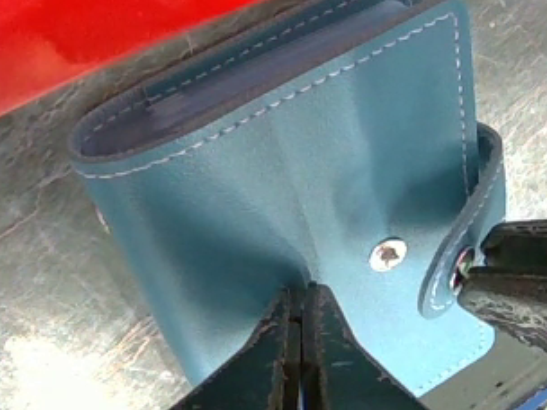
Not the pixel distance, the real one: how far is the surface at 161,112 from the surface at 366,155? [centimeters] 4.0 cm
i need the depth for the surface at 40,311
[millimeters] 140 mm
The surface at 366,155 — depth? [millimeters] 135 mm
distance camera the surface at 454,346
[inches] 7.1 in
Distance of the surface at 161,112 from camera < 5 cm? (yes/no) No
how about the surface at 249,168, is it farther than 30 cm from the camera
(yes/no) No
